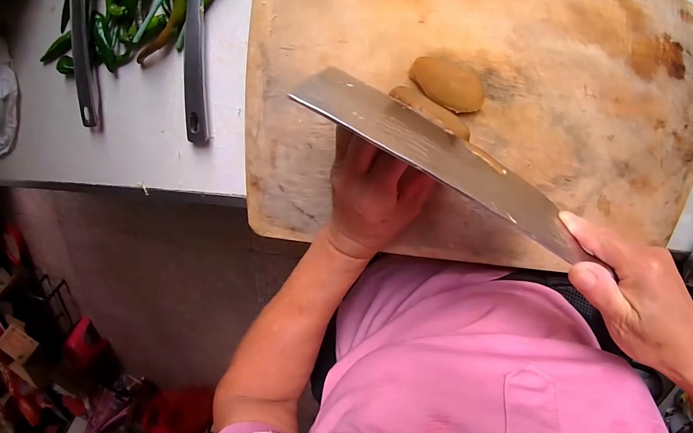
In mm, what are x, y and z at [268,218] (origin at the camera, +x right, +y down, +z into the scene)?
(-75, 1, 342)

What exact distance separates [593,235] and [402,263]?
24.6 centimetres

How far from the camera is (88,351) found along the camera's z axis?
5.340 ft

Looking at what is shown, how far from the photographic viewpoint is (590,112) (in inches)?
9.75

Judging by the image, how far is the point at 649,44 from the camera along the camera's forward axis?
0.208m

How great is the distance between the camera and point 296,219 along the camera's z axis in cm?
33.8

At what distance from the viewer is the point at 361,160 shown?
236 millimetres

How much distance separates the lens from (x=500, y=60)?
0.807 ft

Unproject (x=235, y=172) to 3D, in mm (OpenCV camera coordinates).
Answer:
(-112, -44, 350)

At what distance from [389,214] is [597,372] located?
0.184m

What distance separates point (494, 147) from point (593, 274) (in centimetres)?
14.6

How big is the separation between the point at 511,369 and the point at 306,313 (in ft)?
0.557

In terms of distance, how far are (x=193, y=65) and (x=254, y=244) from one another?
1.088 m

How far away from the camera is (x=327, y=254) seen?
29.4 cm

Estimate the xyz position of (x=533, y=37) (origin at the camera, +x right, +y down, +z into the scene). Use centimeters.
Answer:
(14.0, -14.5, 23.3)

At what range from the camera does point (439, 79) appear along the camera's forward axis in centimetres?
25.3

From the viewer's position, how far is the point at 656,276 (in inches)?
5.84

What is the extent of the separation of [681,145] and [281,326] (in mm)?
422
